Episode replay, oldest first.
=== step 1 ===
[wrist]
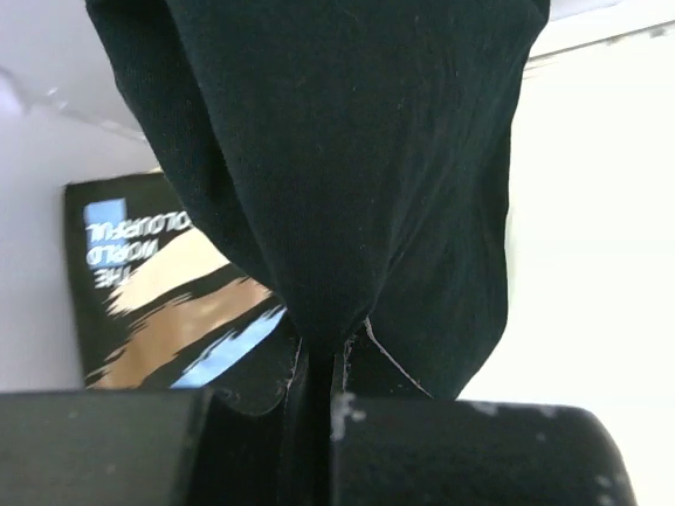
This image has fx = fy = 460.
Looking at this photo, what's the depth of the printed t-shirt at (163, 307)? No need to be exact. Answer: 13 inches
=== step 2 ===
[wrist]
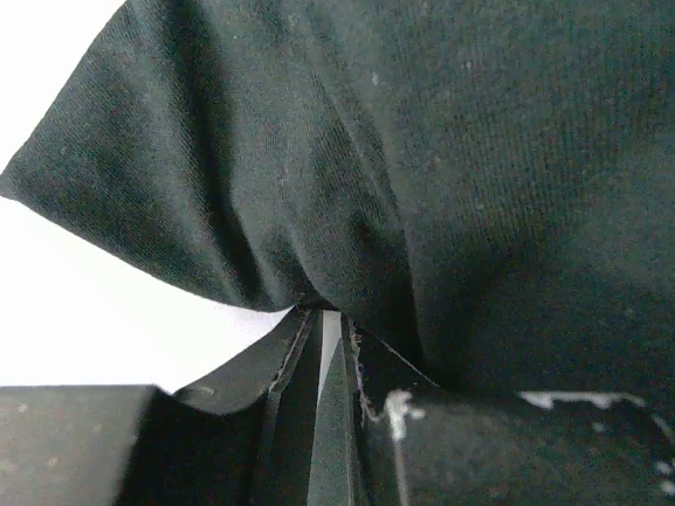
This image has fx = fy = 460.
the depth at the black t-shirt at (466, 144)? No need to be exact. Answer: 3 inches
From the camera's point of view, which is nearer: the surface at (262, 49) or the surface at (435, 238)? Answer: the surface at (435, 238)
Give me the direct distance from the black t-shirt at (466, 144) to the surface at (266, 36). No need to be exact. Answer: 2 inches
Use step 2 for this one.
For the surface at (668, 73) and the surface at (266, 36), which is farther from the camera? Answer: the surface at (266, 36)
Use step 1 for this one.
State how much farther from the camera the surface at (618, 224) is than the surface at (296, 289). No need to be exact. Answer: 8 inches
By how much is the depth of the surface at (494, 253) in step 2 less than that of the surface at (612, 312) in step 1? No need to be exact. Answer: 8 inches
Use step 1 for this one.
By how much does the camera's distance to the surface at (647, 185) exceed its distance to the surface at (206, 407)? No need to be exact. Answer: 10 inches
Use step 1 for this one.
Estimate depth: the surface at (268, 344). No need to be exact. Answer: 4 inches
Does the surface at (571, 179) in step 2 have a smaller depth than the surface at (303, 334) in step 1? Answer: yes
